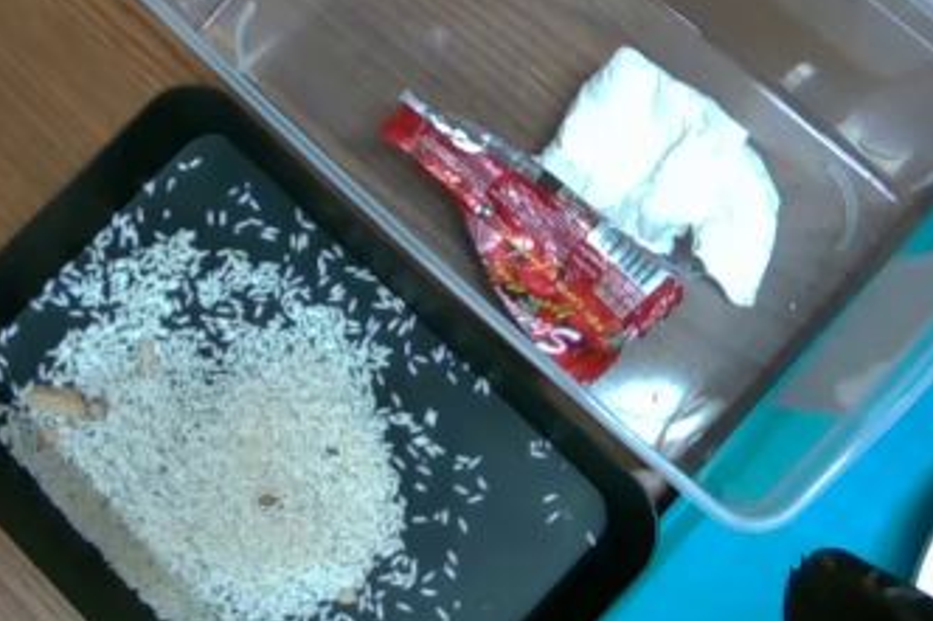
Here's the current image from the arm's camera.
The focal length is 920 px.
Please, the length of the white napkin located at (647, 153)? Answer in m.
~0.10 metres
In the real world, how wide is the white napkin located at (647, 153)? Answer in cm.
~6 centimetres
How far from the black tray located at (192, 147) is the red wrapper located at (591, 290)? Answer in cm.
~19 centimetres
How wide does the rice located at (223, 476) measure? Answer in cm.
~19 centimetres
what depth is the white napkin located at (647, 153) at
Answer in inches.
~15 inches
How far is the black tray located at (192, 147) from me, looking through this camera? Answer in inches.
~17 inches
